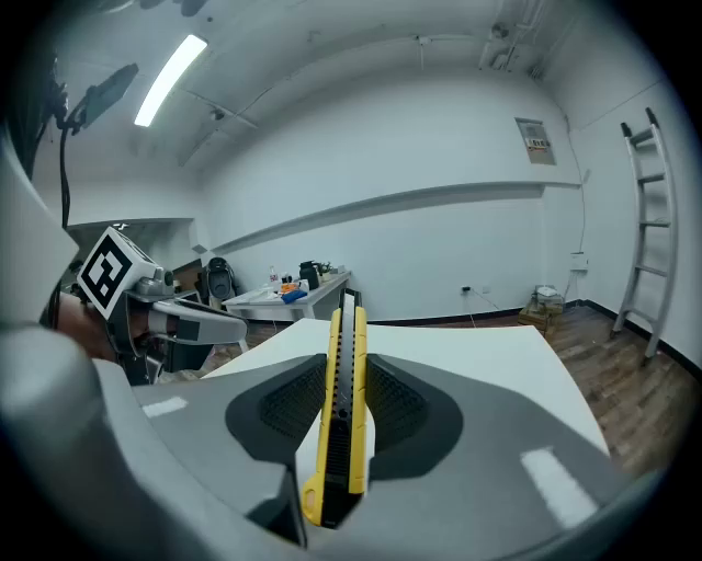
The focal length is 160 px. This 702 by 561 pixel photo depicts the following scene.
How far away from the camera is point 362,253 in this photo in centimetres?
181.7

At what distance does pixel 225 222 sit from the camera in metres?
2.432

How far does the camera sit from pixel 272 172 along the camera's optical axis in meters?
1.887

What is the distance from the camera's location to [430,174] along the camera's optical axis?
4.315ft

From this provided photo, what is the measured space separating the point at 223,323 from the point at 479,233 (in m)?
1.910

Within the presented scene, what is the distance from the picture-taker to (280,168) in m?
1.835

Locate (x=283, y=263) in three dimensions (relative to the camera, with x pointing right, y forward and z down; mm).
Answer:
(-951, 2210, -209)

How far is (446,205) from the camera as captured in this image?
4.665 ft

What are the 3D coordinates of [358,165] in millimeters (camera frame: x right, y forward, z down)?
(67, 1525, -1169)

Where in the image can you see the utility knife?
[340, 422]

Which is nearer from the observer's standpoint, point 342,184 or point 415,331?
point 415,331

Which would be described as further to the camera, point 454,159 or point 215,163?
point 215,163

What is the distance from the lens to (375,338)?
0.464 meters

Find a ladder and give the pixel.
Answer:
(646,208)

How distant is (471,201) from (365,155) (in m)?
1.150

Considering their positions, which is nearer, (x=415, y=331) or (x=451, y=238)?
(x=415, y=331)

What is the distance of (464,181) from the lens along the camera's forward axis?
47.90 inches

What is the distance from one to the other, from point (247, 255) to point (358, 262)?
190.3 cm

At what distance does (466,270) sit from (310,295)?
1.502m
